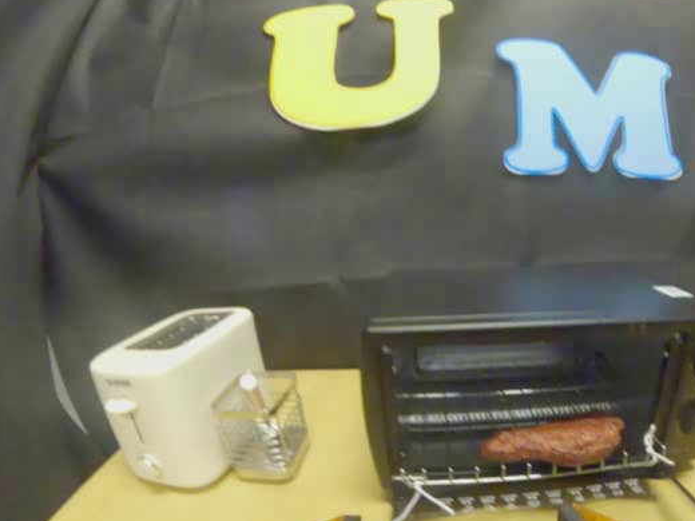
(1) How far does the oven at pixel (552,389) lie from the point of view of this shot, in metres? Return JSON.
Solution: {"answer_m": 0.457}
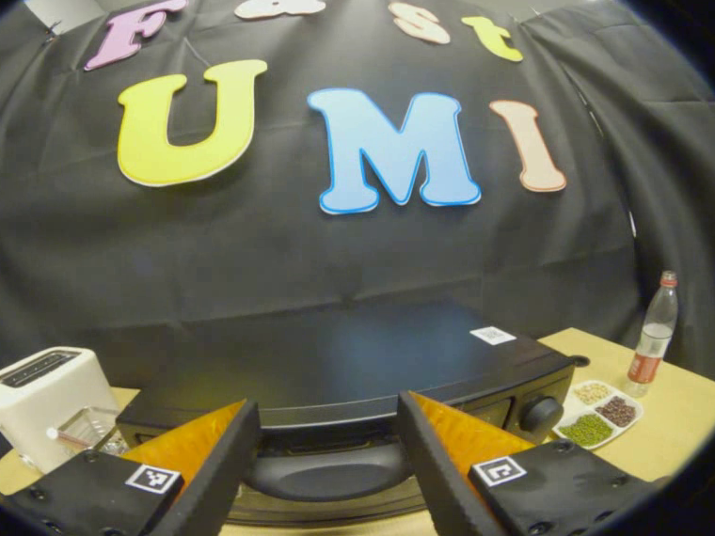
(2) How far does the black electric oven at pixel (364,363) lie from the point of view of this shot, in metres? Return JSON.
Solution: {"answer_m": 0.240}
